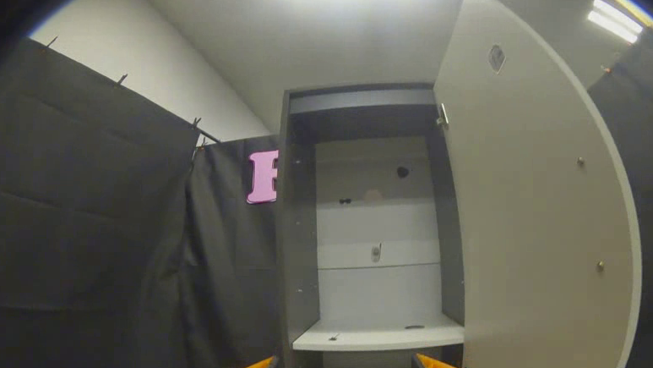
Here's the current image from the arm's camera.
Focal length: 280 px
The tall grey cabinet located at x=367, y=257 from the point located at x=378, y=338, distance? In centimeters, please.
Around 30.7 cm
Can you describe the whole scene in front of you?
I'm facing a tall grey cabinet whose door stands open on the right, showing a mostly empty inside with a pale shelf and a few small marks or fittings on the back. Dark curtains hang to the left, with a pink letter shape on them partly hidden by the cabinet. The tips of my gripper, with orange on them, show at the bottom edge.
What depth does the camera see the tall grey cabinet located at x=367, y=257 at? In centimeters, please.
Around 73.3 cm
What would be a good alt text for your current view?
An open grey cabinet beside dark curtains and a pink letter.
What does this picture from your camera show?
It shows an open, nearly empty cabinet with a pale door, set among dark hanging curtains under a plain ceiling.
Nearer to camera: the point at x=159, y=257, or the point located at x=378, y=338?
The point located at x=378, y=338
